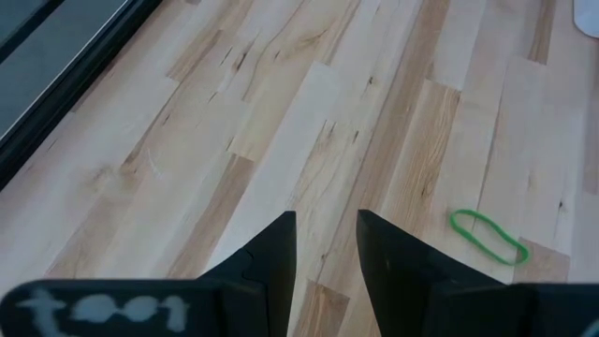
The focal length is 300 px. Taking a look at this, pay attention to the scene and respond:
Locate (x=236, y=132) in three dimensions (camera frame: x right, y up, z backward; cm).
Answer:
(-7.1, 4.3, -33.2)

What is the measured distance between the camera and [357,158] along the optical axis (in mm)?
320

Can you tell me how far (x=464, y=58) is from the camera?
37.2 centimetres

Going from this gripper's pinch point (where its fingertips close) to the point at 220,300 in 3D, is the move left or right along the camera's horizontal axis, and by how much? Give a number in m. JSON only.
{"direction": "left", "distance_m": 0.020}

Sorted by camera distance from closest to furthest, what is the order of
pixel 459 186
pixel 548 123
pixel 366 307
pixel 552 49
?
1. pixel 366 307
2. pixel 459 186
3. pixel 548 123
4. pixel 552 49

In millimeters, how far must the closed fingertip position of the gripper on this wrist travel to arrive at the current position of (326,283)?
184

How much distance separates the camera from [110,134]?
33.0 centimetres

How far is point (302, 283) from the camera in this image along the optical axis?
0.274 meters

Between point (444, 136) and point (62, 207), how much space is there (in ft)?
1.322

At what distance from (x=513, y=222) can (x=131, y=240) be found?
37.1 cm

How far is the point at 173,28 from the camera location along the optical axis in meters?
0.388

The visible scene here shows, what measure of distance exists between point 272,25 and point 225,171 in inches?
8.20

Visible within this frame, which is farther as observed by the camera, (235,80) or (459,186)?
(235,80)

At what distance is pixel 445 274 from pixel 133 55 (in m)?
0.423

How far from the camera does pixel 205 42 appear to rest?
38.0 centimetres

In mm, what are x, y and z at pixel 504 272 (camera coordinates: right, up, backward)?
(188, -94, -277)

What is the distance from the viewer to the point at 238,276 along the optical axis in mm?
62

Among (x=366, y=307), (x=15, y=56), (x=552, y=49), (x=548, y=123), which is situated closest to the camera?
(x=366, y=307)

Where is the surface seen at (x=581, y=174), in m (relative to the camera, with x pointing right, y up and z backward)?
(0.294, -0.003, -0.315)

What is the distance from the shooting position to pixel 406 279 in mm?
68

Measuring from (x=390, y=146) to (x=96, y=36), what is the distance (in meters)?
0.369

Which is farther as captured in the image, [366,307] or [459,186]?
[459,186]

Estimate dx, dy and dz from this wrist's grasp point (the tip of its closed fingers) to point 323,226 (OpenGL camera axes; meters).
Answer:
(0.011, -0.034, -0.184)

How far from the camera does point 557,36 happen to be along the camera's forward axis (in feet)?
1.266

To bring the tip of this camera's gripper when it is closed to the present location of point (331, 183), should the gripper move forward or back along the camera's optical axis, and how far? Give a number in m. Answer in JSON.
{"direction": "forward", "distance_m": 0.201}

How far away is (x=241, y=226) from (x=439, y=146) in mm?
225
